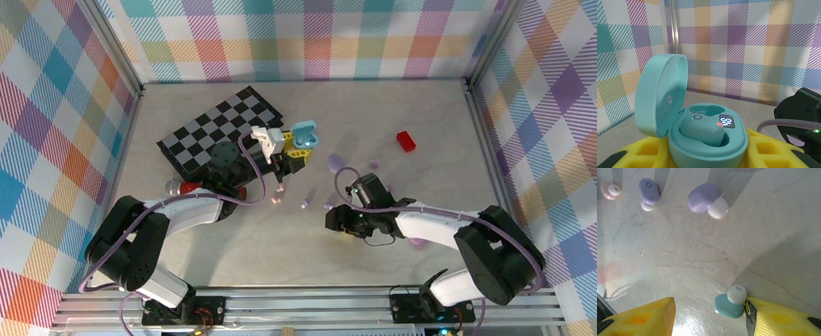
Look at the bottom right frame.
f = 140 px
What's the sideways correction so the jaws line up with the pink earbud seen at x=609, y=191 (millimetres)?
Left by 119mm
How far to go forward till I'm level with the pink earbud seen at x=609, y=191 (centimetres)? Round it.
11cm
